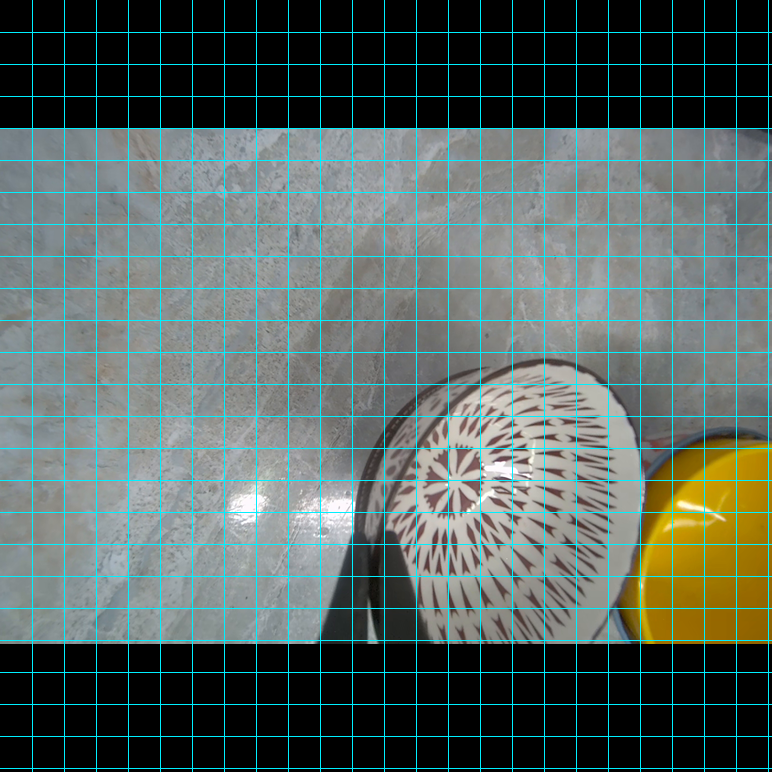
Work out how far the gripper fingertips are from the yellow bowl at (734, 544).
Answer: 20.7cm
